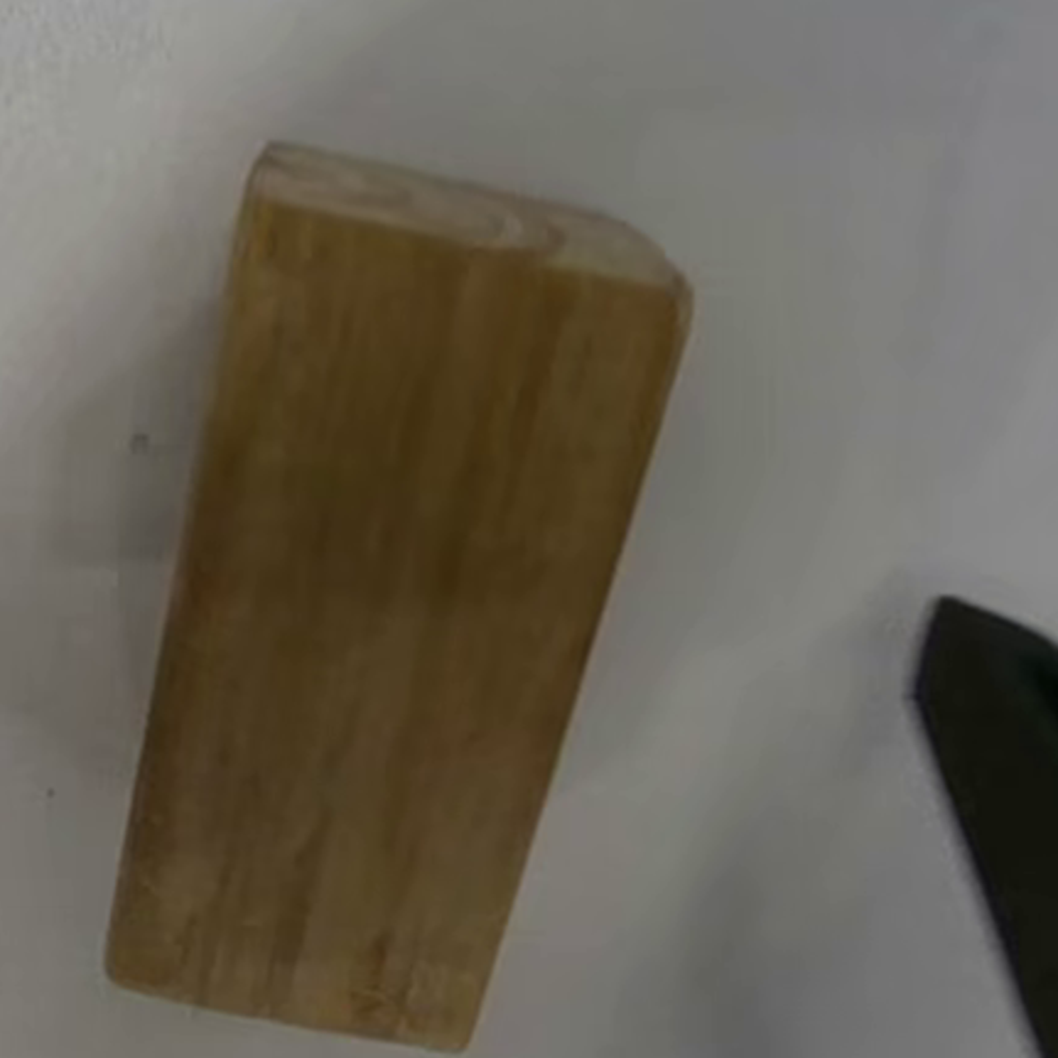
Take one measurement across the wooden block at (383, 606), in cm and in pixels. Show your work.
True span ≈ 2.9 cm
Opposite edges: (180, 561), (587, 652)
Span in pixels = sqrt((587 - 180)^2 + (652 - 561)^2) = 417 px
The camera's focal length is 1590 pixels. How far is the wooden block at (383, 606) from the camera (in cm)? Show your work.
Depth = focal length * true span / span in pixels = 1590 * 2.9 / 417 = 11.1 cm
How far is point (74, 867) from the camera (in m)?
0.149
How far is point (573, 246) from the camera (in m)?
0.106
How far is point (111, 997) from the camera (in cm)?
15.5
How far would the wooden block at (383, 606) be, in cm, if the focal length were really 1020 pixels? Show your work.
Depth = focal length * true span / span in pixels = 1020 * 2.9 / 417 = 7.1 cm
